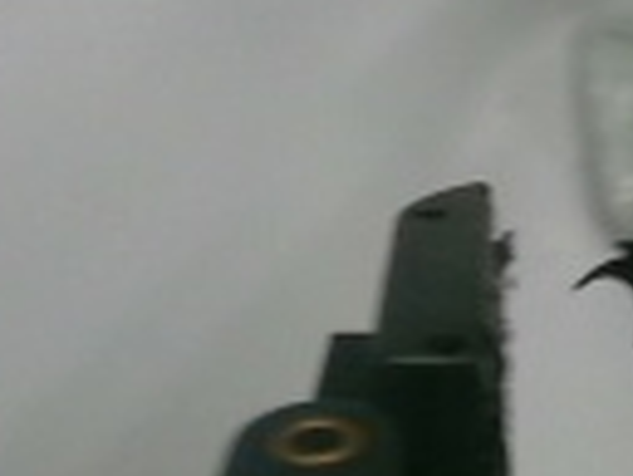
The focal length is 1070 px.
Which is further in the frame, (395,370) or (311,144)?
(311,144)

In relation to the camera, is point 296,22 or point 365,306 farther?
point 296,22

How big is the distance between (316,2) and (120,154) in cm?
6.4

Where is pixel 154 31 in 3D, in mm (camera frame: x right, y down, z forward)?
(-36, -48, 260)

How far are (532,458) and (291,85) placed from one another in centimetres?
10.3

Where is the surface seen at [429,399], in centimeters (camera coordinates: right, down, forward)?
(0.8, 1.2, 7.8)

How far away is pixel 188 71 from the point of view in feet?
0.84

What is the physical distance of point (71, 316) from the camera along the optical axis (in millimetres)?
226

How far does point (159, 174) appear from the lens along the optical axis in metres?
0.24

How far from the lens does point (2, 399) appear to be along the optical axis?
8.52 inches

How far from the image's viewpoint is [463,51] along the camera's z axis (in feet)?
0.88

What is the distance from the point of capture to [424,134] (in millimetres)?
256

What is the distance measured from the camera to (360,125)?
10.04 inches

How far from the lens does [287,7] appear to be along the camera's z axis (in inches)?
10.52

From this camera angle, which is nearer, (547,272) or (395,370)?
(395,370)

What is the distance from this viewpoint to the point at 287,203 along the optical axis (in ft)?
0.80

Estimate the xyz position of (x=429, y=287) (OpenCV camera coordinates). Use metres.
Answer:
(0.010, 0.004, 0.090)

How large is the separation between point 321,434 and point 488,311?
20 millimetres

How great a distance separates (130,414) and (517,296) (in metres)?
0.09

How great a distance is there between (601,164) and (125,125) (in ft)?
0.37

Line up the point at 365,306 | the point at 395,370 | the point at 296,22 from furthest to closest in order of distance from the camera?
the point at 296,22, the point at 365,306, the point at 395,370

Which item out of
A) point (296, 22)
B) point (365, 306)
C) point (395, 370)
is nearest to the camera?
point (395, 370)

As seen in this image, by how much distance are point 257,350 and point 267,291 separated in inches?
0.54
